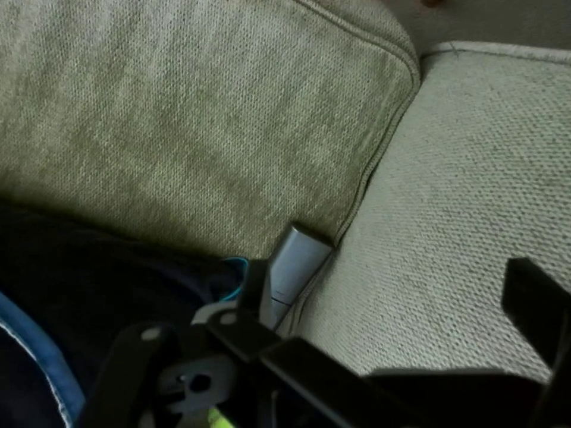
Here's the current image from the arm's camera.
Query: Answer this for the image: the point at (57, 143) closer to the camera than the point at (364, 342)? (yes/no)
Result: no
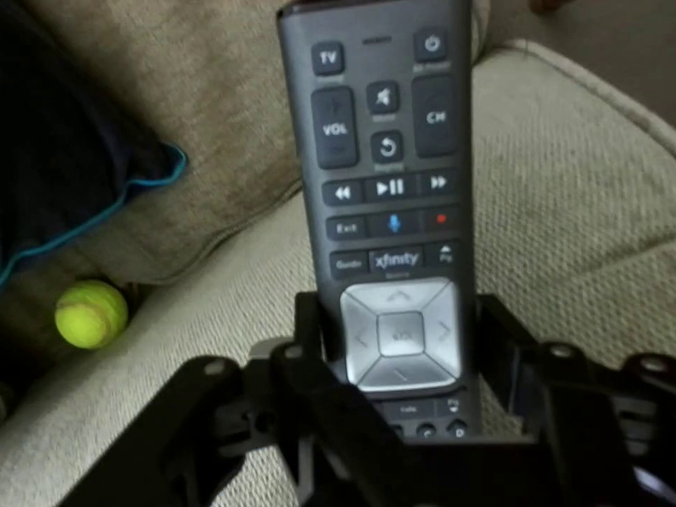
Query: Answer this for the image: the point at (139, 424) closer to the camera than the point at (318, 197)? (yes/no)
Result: yes
